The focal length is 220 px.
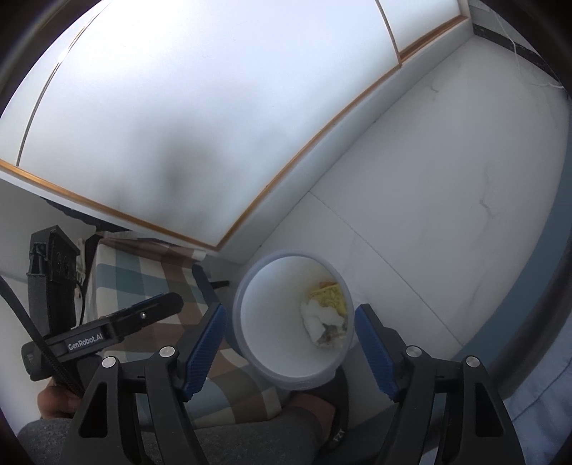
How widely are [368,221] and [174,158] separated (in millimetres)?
442

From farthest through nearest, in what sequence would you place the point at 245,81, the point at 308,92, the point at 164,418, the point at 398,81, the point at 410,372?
the point at 398,81 > the point at 308,92 > the point at 245,81 > the point at 410,372 > the point at 164,418

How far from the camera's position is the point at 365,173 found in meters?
0.53

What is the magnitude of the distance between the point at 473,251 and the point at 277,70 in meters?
0.53

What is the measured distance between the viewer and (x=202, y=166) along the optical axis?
1.269 ft

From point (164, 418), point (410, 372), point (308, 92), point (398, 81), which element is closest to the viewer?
point (164, 418)

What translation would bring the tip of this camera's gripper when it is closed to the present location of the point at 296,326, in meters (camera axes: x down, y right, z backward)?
(0.136, 0.011, -0.344)

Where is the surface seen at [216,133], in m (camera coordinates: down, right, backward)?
(-0.215, -0.141, -0.354)

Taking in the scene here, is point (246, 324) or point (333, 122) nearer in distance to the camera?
point (246, 324)

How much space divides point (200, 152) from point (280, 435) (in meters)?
0.47

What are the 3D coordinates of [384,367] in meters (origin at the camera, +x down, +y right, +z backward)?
(0.045, 0.036, -0.070)

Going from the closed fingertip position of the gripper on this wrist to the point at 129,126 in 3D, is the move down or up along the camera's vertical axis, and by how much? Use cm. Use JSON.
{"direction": "up", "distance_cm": 23.6}

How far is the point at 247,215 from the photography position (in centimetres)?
54.1

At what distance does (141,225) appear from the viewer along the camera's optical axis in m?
0.38

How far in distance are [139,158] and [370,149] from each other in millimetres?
559

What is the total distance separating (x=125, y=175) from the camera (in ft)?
0.97

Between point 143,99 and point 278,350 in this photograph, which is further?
point 278,350

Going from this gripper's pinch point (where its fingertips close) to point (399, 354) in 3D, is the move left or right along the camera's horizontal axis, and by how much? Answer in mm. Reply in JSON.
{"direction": "right", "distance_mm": 41}

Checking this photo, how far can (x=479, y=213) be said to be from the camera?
351mm

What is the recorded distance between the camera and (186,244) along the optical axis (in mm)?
488

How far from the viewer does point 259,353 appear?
1.078ft

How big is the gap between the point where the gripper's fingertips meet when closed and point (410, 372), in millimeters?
79

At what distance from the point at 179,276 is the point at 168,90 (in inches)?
15.97

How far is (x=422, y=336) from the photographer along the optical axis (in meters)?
0.37

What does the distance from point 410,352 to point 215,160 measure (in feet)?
1.44

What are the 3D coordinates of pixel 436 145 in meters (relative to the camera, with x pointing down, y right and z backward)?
(-0.268, 0.377, -0.438)
